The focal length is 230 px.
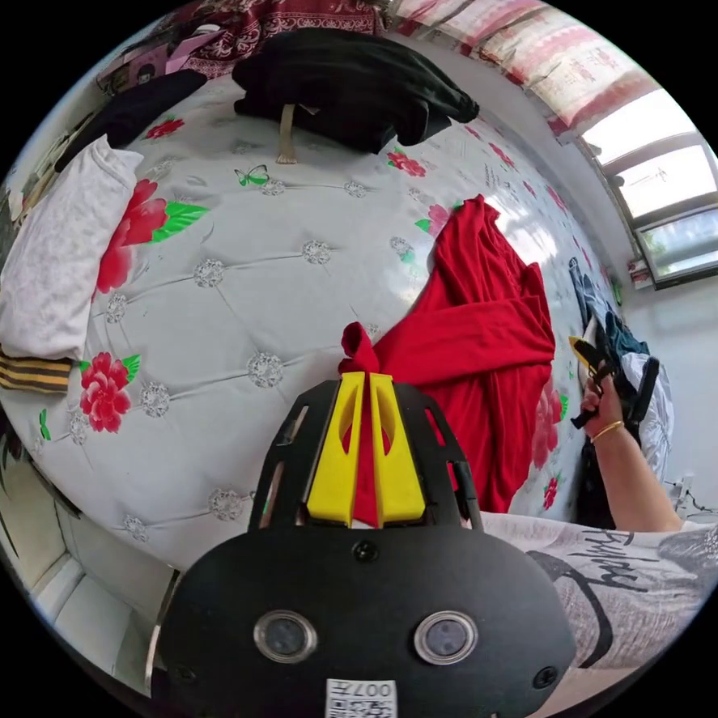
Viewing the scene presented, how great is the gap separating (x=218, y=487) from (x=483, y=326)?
417mm

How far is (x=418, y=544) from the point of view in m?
0.04

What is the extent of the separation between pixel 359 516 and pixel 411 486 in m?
0.22

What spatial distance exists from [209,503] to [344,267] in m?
0.32

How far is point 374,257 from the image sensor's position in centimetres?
29.9

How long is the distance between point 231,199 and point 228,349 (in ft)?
0.69

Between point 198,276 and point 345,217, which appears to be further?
point 345,217

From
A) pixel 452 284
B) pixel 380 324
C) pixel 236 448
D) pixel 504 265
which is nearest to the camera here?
pixel 236 448

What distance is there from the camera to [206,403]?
0.20 meters

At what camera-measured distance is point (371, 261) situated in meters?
0.30

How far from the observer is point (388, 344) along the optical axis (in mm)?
270

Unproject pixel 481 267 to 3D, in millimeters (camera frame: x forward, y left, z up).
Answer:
(370, -225, 175)

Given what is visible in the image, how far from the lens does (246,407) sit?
0.711 feet

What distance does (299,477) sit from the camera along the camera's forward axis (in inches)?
2.63

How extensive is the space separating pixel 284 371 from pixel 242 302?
0.09m

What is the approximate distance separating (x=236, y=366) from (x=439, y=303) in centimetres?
27.9

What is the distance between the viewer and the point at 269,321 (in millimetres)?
239

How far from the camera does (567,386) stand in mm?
454

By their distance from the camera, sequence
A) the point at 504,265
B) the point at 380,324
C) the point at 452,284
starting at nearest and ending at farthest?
the point at 380,324
the point at 452,284
the point at 504,265

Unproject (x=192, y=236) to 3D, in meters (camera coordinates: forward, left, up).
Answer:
(0.217, 0.208, 0.154)

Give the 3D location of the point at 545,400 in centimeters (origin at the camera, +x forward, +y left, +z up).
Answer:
(39.6, -41.4, -8.5)

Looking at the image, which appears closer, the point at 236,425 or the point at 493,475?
the point at 236,425
